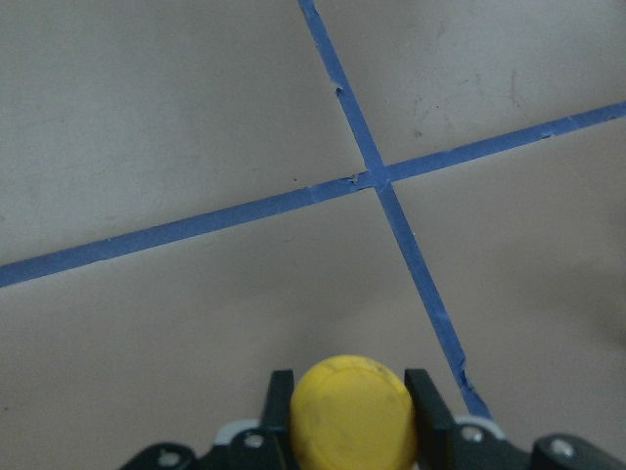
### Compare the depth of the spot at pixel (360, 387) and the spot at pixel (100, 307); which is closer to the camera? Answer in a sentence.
I'd say the spot at pixel (360, 387).

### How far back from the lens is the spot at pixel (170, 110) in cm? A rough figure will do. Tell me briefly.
Somewhere near 25cm.

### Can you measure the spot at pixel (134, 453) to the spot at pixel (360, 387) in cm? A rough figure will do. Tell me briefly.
Approximately 12cm.

